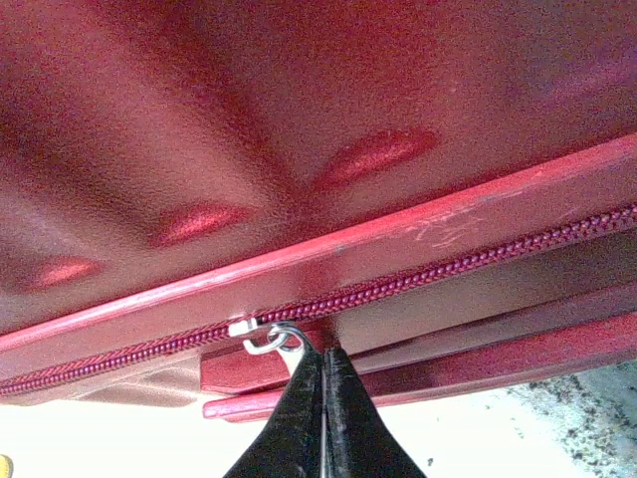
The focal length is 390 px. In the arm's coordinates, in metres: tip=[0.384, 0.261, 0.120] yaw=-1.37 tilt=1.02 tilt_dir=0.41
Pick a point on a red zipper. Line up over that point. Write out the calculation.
Red zipper: at (448, 269)
Spot straight below the gripper: (401, 409)
Offset right in the picture ≈ 0.032 m
Offset up in the picture ≈ 0.016 m
Picture right, in the arm's axes = (cos(yaw), sin(yaw)) = (cos(-1.37), sin(-1.37)) = (0.199, -0.980)
Picture up, in the arm's axes = (-sin(yaw), cos(yaw)) = (0.980, 0.199)
Move = offset right * picture right + offset up * picture up = 0.032 * (0.199, -0.980) + 0.016 * (0.980, 0.199) = (0.022, -0.028) m
Goal = tip + move = (0.384, 0.261) + (0.022, -0.028) = (0.406, 0.233) m
Length of the move = sqrt(0.022^2 + (-0.028)^2) = 0.036 m
Already lined up (within 0.02 m)? 0.036 >= 0.02, so no
